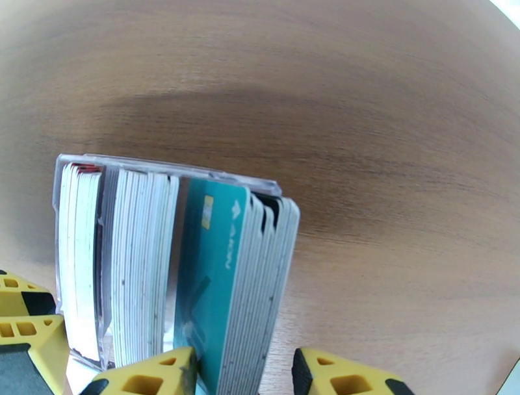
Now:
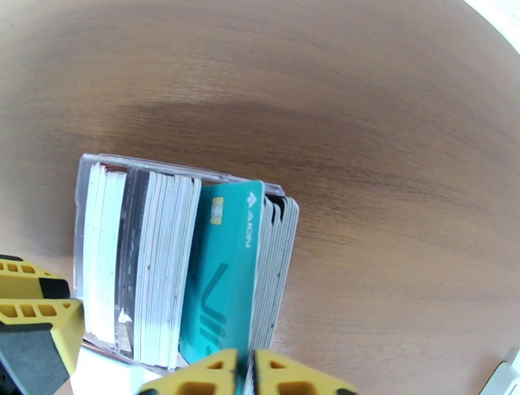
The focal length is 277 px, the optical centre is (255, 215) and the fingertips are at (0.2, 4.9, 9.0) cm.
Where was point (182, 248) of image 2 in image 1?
[160, 260]
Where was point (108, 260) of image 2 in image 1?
[84, 272]
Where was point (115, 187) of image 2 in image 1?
[88, 189]
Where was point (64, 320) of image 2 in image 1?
[43, 339]
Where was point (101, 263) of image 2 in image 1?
[78, 275]
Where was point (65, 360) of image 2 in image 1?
[48, 381]
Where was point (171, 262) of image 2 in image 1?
[147, 276]
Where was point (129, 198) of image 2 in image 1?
[104, 202]
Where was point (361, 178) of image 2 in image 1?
[374, 169]
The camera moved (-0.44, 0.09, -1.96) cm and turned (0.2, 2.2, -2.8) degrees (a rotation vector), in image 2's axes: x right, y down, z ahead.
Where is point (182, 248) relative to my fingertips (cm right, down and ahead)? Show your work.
Match in image 1: (160, 260)
Lens distortion: small, but the shift is too small to rely on once the turn is undone
Depth ≈ 10.3 cm
Right of the camera = (x - centre x) · depth / focal length = (182 - 255) · 10.3 / 277 = -2.7 cm
Down from the camera = (y - centre y) · depth / focal length = (248 - 215) · 10.3 / 277 = 1.2 cm
From the fingertips = (right, down, depth) - fingertips = (-2.7, 1.2, 10.3) - (0.2, 4.9, 9.0) = (-2.9, -3.7, 1.3) cm
Would closing now pinch that exact spot? no
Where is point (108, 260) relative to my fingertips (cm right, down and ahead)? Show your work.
Match in image 1: (84, 272)
Lens distortion: too large to triangulate
Depth ≈ 10.9 cm
Right of the camera ≈ -6.6 cm
Down from the camera ≈ 2.1 cm
From the fingertips = (right, down, depth) - fingertips = (-6.6, 2.1, 10.9) - (0.2, 4.9, 9.0) = (-6.8, -2.8, 1.9) cm
Would closing now pinch that exact spot? no
